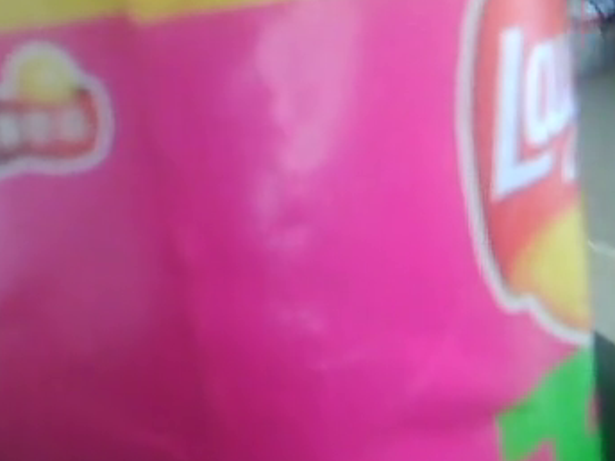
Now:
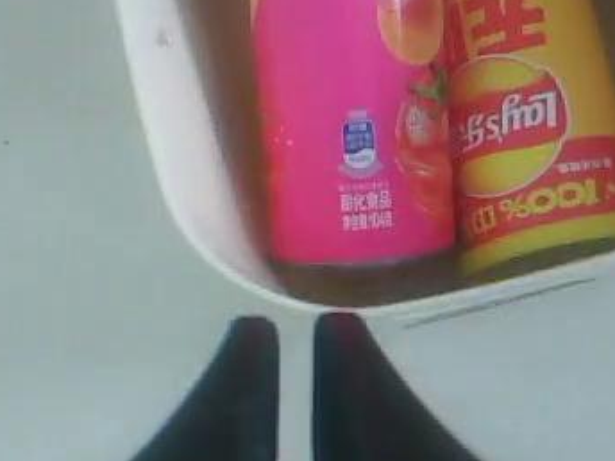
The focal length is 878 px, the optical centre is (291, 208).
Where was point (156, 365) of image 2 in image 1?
out of view
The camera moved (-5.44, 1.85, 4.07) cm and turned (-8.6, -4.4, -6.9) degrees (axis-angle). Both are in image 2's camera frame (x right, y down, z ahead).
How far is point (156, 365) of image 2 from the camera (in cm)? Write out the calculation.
In image 1: out of view, so can't triangulate
Depth by eye ≈ 37.7 cm
